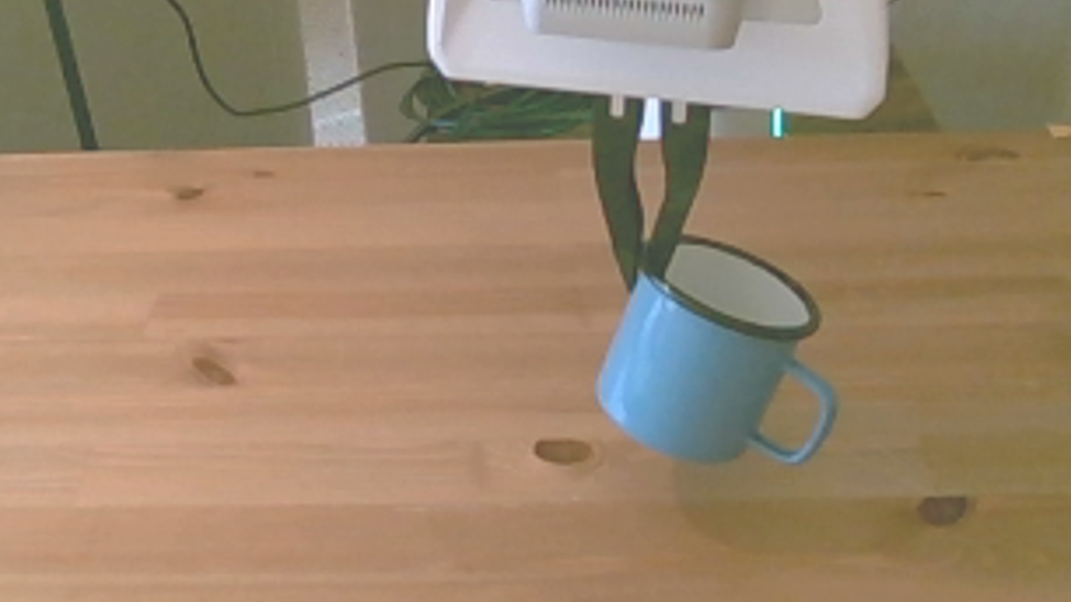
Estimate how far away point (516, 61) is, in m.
0.608
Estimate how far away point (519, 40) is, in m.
0.603
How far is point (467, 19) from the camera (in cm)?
60.6
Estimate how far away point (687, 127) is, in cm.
60.5
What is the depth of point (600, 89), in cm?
60.9
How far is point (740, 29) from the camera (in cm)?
57.3
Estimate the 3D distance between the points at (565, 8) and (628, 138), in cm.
6.6
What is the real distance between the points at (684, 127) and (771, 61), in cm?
5.1
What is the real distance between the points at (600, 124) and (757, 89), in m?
0.074
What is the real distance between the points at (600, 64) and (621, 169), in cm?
5.2
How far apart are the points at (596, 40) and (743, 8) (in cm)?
6.4
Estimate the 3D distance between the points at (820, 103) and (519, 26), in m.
0.133
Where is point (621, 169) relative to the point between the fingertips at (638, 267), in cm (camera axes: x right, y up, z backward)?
-1.1, 4.5, 3.1
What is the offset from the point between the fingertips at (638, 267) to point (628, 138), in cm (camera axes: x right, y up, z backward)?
-0.9, 5.8, 3.8
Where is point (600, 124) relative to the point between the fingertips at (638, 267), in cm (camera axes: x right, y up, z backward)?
-2.1, 6.5, 3.7
